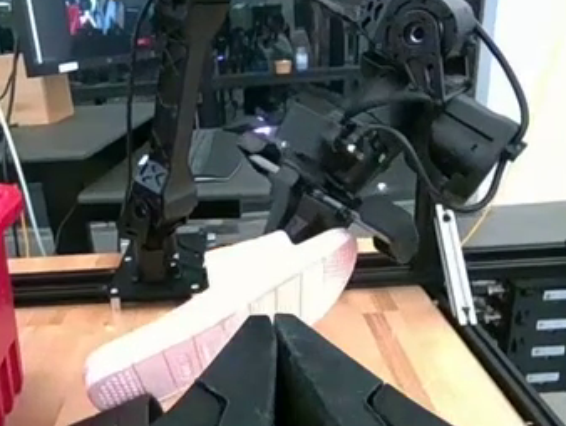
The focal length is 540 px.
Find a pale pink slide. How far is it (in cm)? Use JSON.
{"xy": [273, 275], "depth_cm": 43.3}
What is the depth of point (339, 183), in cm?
45.5
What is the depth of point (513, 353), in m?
0.763
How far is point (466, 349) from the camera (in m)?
0.595
